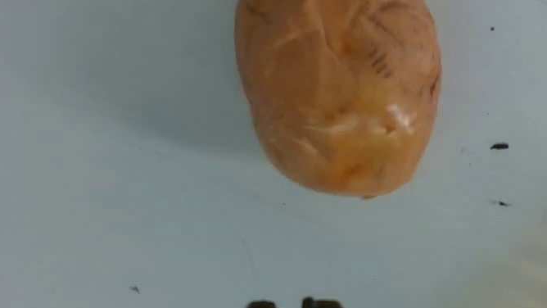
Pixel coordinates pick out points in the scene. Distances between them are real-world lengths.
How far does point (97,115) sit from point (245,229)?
Around 72 millimeters

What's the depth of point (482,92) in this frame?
Around 278 millimeters

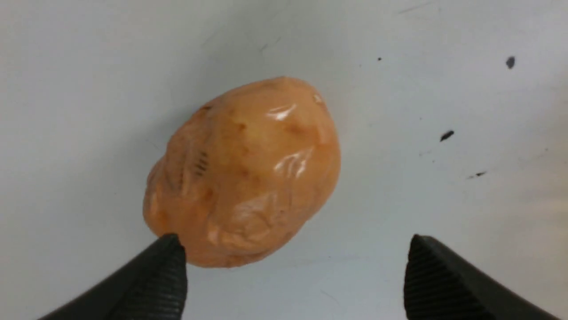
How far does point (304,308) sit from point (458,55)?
Around 155 millimeters

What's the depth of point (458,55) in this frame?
Around 170 millimeters

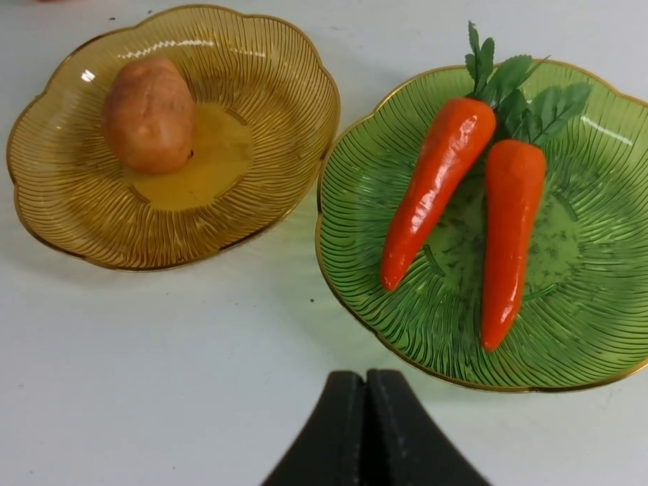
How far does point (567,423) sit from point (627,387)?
Around 45 millimeters

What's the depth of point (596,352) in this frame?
Around 381 millimeters

